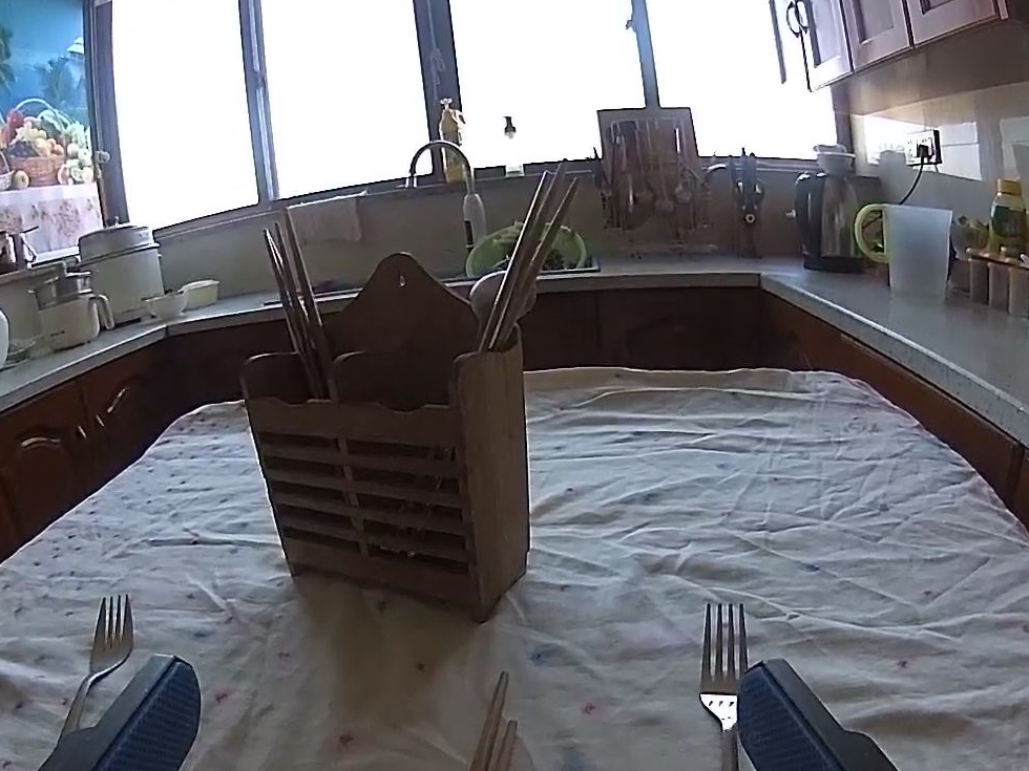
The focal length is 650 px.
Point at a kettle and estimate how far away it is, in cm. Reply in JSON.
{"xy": [826, 206], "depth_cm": 116.8}
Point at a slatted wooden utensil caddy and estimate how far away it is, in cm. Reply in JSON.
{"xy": [395, 479], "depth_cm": 33.1}
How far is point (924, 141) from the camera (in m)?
1.171
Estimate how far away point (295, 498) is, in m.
0.372
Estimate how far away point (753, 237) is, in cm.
150.5
